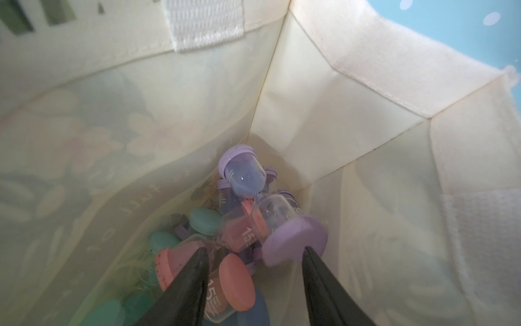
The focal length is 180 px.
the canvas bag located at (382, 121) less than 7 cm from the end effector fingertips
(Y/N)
N
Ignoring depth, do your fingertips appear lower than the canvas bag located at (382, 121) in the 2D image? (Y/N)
Y
